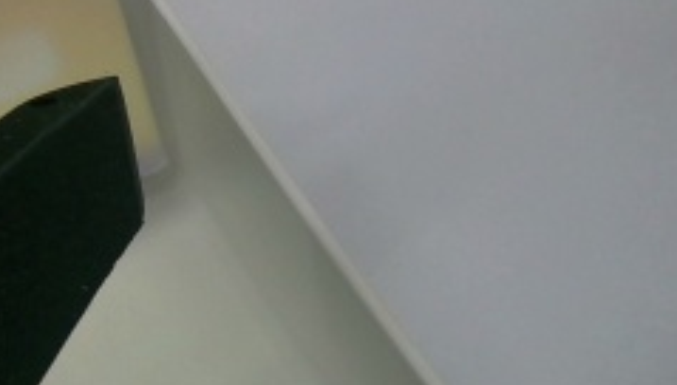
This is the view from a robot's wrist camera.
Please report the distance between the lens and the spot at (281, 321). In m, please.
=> The depth is 0.221 m.
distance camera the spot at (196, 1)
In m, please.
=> Maybe 0.305 m.
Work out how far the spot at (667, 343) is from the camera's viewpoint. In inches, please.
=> The camera is 9.0 in from the spot at (667, 343).
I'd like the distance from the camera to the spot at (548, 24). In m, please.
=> Roughly 0.314 m.
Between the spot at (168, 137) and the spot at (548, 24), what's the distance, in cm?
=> Just about 20.4 cm.
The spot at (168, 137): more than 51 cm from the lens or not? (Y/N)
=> N
